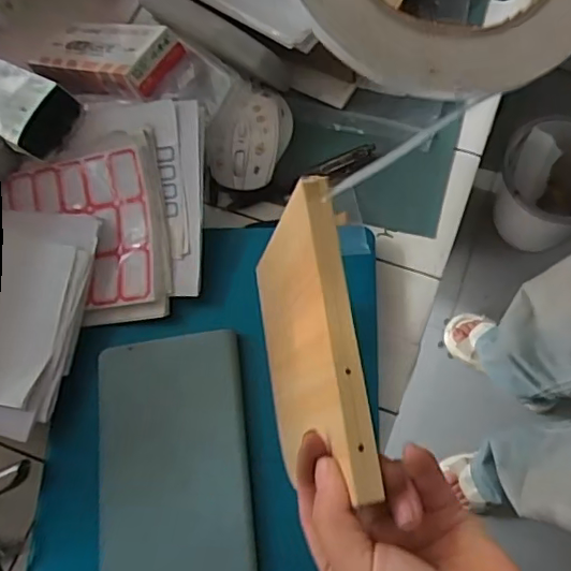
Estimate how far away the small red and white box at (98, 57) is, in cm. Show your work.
Edge pixels: (29, 61), (180, 61)
Physical size: about 12.7 cm
Size in pixels = 180 - 29 = 151 px
Focal length: about 600 px
Depth = focal length * physical size / size in pixels = 600 * 12.7 / 151 = 50.5 cm
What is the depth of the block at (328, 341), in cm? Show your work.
Edge pixels: (299, 179), (357, 506)
Physical size: about 18.1 cm
Size in pixels = sqrt((357 - 299)^2 + (506 - 179)^2) = 332 px
Depth = focal length * physical size / size in pixels = 600 * 18.1 / 332 = 32.7 cm
